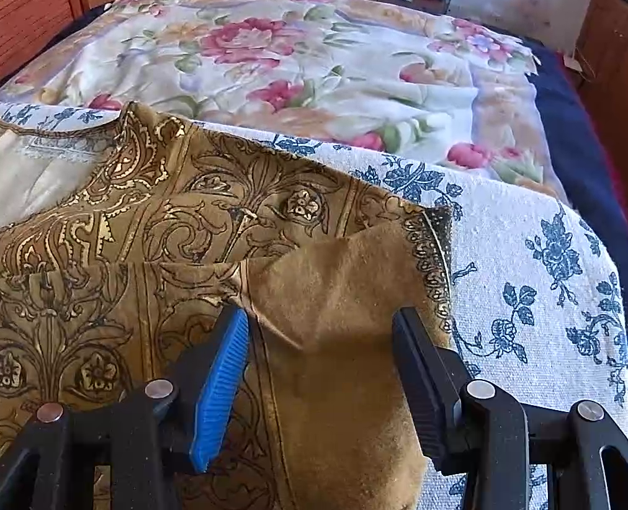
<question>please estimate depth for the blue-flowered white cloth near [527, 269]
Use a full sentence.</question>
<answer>In camera coordinates, the blue-flowered white cloth near [527, 269] has a depth of 148 mm.</answer>
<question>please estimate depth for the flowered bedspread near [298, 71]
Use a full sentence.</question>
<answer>In camera coordinates, the flowered bedspread near [298, 71] has a depth of 785 mm.</answer>
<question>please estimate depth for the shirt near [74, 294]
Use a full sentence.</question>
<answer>In camera coordinates, the shirt near [74, 294] has a depth of 130 mm.</answer>
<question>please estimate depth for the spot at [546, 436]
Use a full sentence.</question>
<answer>In camera coordinates, the spot at [546, 436] has a depth of 65 mm.</answer>
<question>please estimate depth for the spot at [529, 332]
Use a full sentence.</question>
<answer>In camera coordinates, the spot at [529, 332] has a depth of 132 mm.</answer>
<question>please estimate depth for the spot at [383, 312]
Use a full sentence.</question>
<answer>In camera coordinates, the spot at [383, 312] has a depth of 125 mm.</answer>
